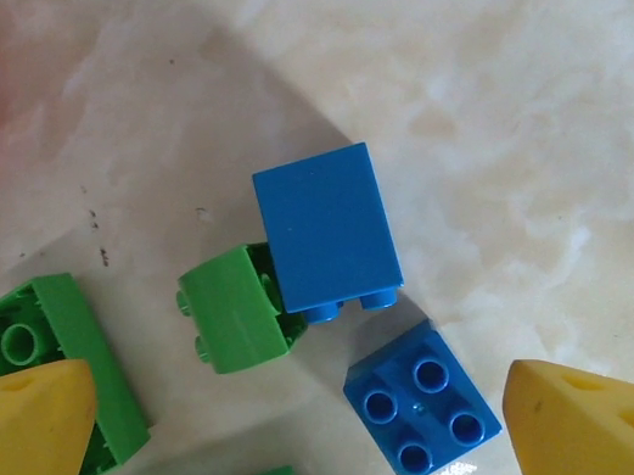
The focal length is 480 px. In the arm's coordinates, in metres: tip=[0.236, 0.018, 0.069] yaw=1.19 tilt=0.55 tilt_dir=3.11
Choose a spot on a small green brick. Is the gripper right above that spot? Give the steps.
Small green brick: pixel (234, 308)
Going straight down, the gripper lands at: (338, 324)
Error right in the image ≈ -0.024 m
Error up in the image ≈ 0.010 m
Image right, in the arm's axes = (cos(yaw), sin(yaw)) = (cos(1.19), sin(1.19)) = (0.372, 0.928)
Image up, in the arm's axes = (-sin(yaw), cos(yaw)) = (-0.928, 0.372)
Move = error right × image right + error up × image up = -0.024 × (0.372, 0.928) + 0.010 × (-0.928, 0.372) = (-0.018, -0.019) m
New position = tip + move = (0.236, 0.018) + (-0.018, -0.019) = (0.218, -0.001) m
Distance to move = √((-0.018)² + (-0.019)²) = 0.026 m
Lined up (within 0.02 m)? 0.026 ≥ 0.02, so no
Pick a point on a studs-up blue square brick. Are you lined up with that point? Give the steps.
Studs-up blue square brick: pixel (422, 400)
Going straight down, the gripper lands at: (338, 324)
Error right in the image ≈ 0.025 m
Error up in the image ≈ -0.016 m
Image right, in the arm's axes = (cos(yaw), sin(yaw)) = (cos(1.19), sin(1.19)) = (0.372, 0.928)
Image up, in the arm's axes = (-sin(yaw), cos(yaw)) = (-0.928, 0.372)
Move = error right × image right + error up × image up = 0.025 × (0.372, 0.928) + (-0.016) × (-0.928, 0.372) = (0.024, 0.017) m
New position = tip + move = (0.236, 0.018) + (0.024, 0.017) = (0.260, 0.035) m
Distance to move = √(0.024² + 0.017²) = 0.029 m
Lined up (within 0.02 m)? 0.029 ≥ 0.02, so no
